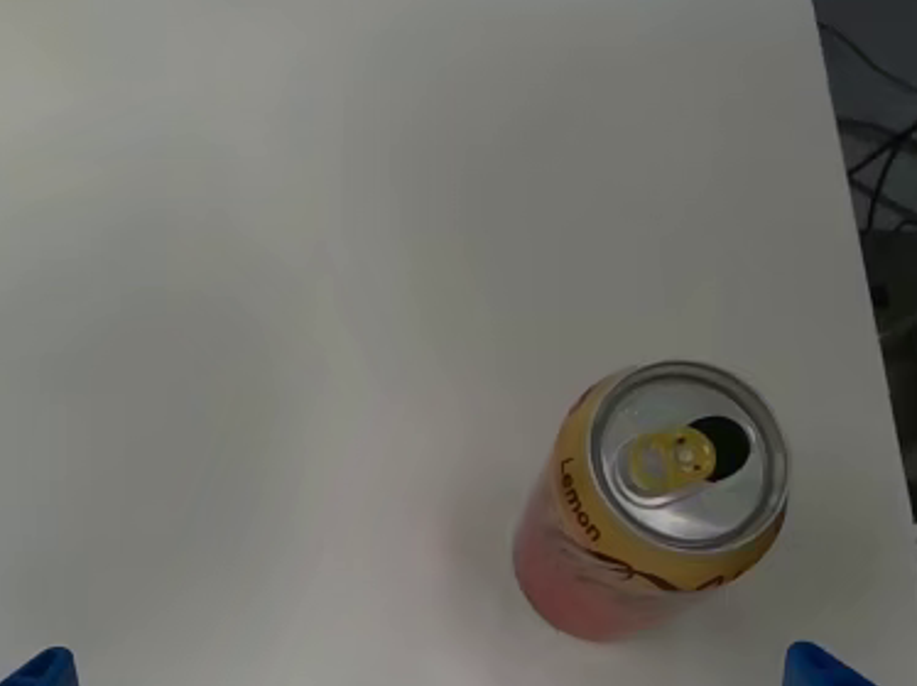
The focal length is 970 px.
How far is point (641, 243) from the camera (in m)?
0.429
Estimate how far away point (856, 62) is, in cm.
147.7
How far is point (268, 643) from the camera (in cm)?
35.6
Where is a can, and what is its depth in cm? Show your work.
Location: (643, 496)
Endpoints: (586, 394), (697, 591)
Apparent size = sqrt((697 - 586)**2 + (591 - 394)**2) = 226 px
Physical size ~ 6.1 cm
Depth = focal length * physical size / apparent size = 970 * 6.1 / 226 = 26.2 cm
